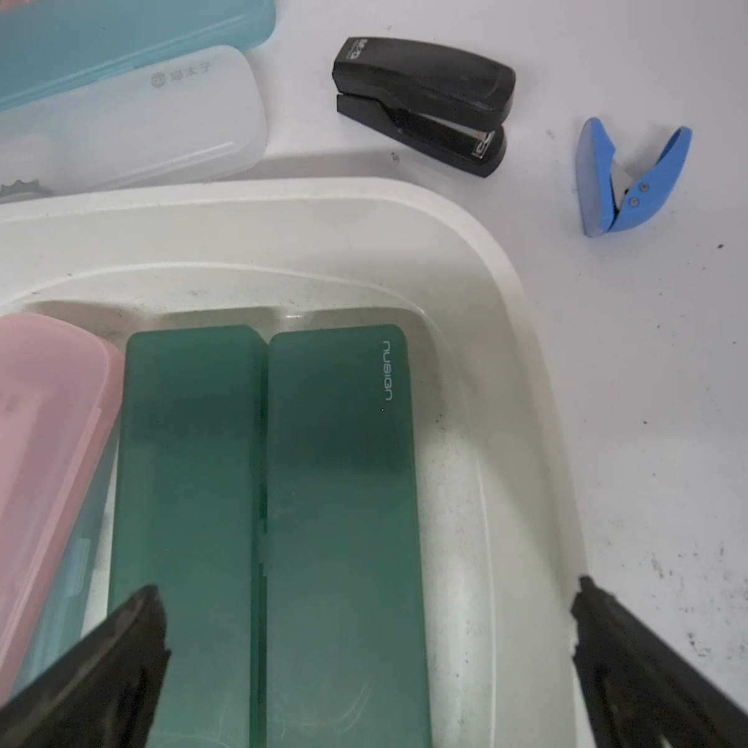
Could you work out how far sideways the hand has to go to line up with the black stapler at [431, 95]? Tell me briefly. -> Around 0.035 m right.
Could you work out how far sideways the hand has to go to line up with the blue clip? Tell me briefly. -> Around 0.134 m right.
Could you work out how far sideways the hand has to go to line up with the light teal case at [44, 48]? Tell me briefly. -> Around 0.217 m left.
Vertical misalignment, gripper frame, to the blue clip: how much and which way? Tell me briefly. -> It's 0.065 m up.
Tell me how much farther the gripper must advance to line up with the light teal case at [44, 48]. Tell me briefly. -> Approx. 0.280 m.
Looking at this photo, what's the depth of the black stapler at [431, 95]? Tell me briefly. -> 0.220 m from the camera.
How far up or down in the gripper frame must the TCP shift to be aligned with the light teal case at [44, 48]? Tell me briefly. -> Around 0.144 m up, I think.
